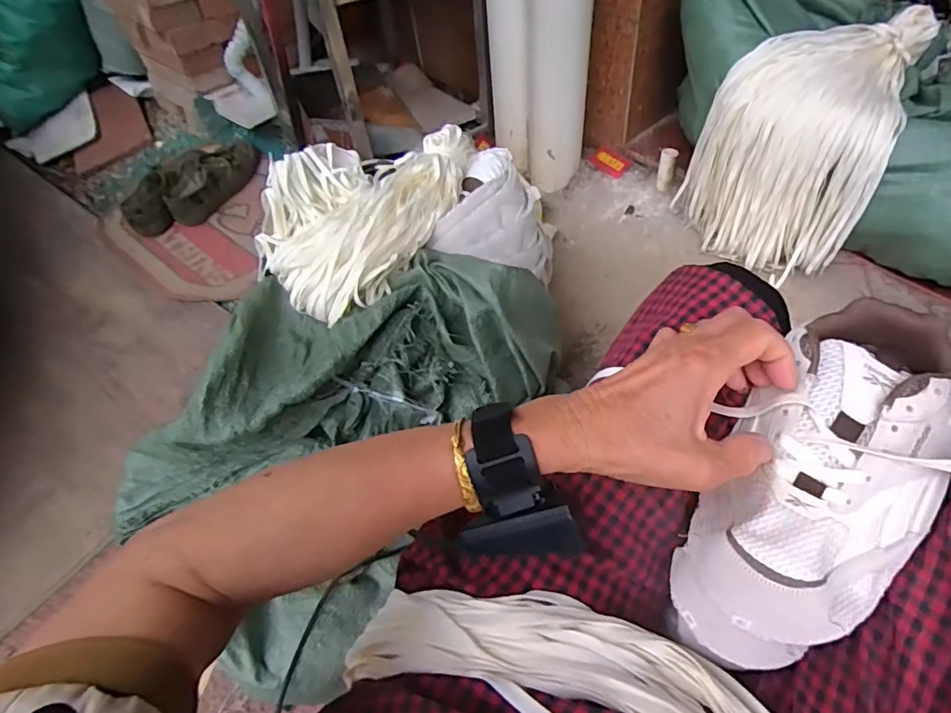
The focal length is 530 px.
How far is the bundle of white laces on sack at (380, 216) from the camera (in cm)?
76.9
